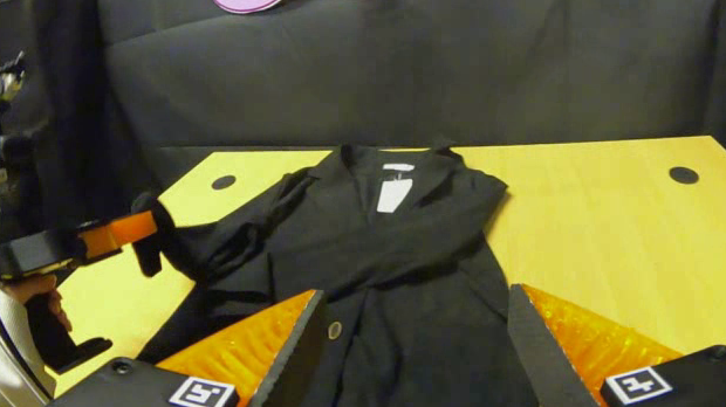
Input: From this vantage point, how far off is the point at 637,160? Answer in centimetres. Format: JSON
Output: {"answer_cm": 53.7}
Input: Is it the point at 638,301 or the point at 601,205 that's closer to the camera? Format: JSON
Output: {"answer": "point at 638,301"}
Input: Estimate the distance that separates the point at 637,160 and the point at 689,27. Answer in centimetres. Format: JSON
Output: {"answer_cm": 34.3}
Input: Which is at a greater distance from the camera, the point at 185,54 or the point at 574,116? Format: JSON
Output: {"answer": "point at 185,54"}
